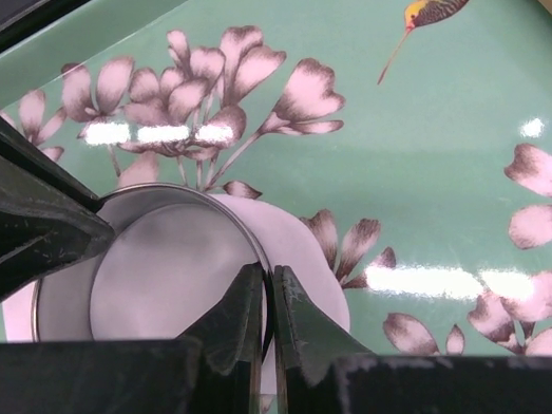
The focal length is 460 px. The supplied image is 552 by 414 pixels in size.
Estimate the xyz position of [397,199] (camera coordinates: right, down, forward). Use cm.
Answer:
(4.8, -0.3, 18.0)

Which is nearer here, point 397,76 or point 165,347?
point 165,347

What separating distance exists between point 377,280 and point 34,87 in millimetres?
171

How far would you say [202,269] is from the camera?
17.5 centimetres

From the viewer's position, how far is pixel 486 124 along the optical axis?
0.18 meters

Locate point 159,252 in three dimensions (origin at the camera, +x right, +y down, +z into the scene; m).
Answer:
(-0.045, 0.018, 0.178)

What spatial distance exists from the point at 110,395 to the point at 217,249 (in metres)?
0.14

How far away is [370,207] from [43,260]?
0.384ft

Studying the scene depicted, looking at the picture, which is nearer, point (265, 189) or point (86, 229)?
point (86, 229)

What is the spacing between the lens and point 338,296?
0.17 meters

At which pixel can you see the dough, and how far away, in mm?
(310, 248), 176 mm

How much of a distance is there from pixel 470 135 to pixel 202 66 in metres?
0.11

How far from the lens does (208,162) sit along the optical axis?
19.0cm

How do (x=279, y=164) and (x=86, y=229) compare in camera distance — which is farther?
(x=279, y=164)

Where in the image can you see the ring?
(147, 192)

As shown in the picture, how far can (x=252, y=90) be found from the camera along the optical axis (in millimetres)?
192

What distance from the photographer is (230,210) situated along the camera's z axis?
0.553 feet

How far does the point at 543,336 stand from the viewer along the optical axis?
0.554 feet

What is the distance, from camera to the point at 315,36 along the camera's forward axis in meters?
0.19
